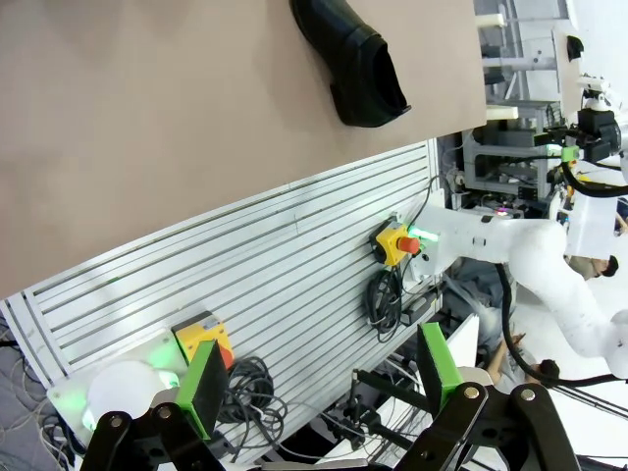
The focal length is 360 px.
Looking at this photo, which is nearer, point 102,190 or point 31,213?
point 31,213

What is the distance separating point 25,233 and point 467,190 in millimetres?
2928

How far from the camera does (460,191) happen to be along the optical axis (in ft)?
8.94

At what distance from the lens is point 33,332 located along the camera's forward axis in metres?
0.39

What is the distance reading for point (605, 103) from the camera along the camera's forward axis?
476 mm

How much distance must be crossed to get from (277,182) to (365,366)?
0.65 m

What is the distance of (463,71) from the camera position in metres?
0.76

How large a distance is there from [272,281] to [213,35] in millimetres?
446

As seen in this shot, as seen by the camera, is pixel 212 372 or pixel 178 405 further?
pixel 212 372

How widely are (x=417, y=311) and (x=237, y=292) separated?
591 millimetres

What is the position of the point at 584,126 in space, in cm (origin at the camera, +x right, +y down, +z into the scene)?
(50.3, -21.5, 51.1)

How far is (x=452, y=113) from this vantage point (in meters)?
0.75

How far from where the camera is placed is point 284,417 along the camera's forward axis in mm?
703

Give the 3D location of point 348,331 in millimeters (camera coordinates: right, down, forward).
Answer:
(80, 222, 855)

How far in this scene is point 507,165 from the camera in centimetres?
245.3

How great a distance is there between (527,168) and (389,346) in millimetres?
2103

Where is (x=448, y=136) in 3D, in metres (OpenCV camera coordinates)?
(0.998, -0.779, 2.485)

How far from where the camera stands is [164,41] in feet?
1.06

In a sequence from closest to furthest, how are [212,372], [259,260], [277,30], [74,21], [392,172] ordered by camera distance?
[212,372] < [74,21] < [277,30] < [259,260] < [392,172]

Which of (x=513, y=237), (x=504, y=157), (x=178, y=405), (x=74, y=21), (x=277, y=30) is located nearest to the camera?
(x=178, y=405)

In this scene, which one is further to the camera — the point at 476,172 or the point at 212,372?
the point at 476,172

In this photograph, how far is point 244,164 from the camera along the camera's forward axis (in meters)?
0.42

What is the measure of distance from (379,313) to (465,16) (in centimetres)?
79.8
